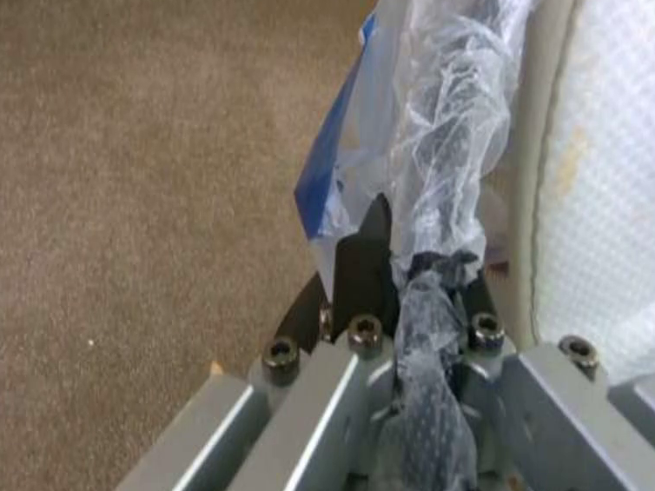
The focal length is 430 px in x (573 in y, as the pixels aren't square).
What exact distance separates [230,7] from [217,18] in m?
0.031

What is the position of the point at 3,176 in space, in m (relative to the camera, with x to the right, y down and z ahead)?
(-0.303, -0.049, 0.418)

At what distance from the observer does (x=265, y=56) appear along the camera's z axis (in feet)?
1.980

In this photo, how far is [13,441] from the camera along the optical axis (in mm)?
348

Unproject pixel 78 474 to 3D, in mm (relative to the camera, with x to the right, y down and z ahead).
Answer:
(-198, 137, 355)

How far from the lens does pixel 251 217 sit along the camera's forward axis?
49.9cm

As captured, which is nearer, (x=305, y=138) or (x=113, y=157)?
(x=113, y=157)

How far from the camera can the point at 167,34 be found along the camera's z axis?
55.3 cm

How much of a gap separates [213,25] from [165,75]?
0.102 metres

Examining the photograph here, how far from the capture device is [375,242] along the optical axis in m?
0.127

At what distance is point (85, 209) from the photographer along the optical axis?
17.11 inches

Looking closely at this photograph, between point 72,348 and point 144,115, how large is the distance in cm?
21.2

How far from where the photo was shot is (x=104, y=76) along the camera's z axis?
1.632 ft

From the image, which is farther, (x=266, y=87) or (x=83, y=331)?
(x=266, y=87)

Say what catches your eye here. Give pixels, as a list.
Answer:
- crinkly clear bag (456, 91)

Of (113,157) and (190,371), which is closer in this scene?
(190,371)

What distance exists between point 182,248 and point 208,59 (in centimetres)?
21.4

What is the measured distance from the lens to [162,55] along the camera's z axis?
0.538 metres
